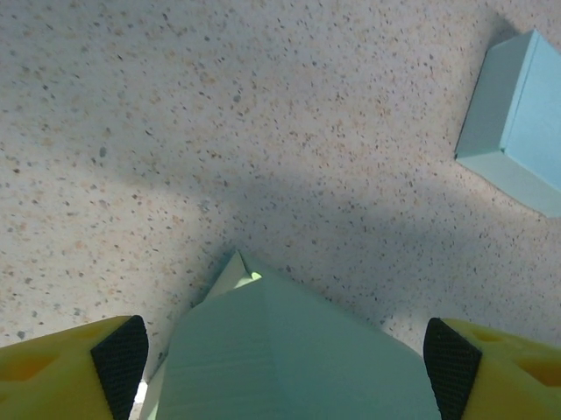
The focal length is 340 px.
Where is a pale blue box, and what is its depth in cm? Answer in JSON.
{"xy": [509, 143], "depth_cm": 25.8}
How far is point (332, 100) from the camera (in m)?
0.243
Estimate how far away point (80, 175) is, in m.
0.184
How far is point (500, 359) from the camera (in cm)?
6.6
